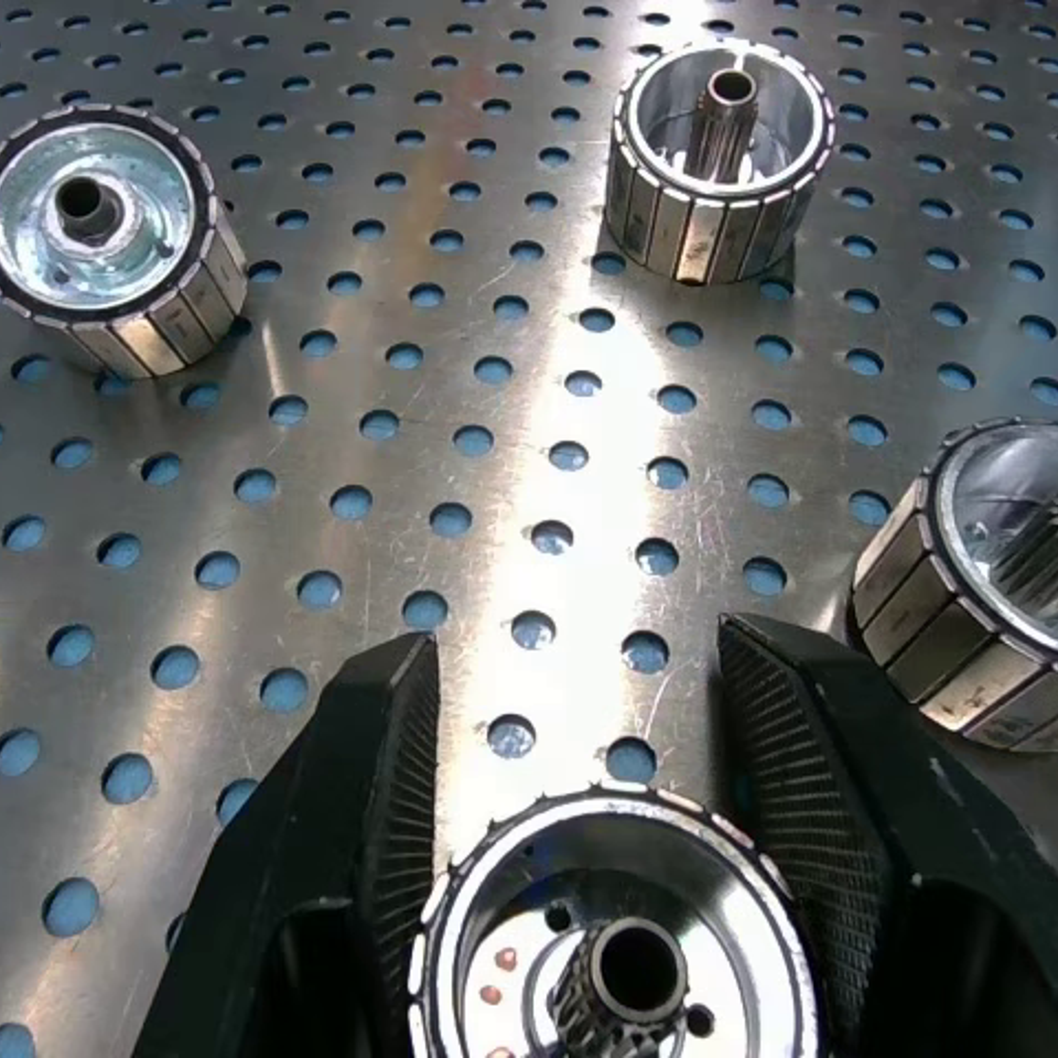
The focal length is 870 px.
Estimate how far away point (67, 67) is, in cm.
19.9
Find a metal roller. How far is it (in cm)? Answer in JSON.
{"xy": [1028, 589], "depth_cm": 9.9}
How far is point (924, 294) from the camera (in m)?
0.161
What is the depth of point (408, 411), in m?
0.146
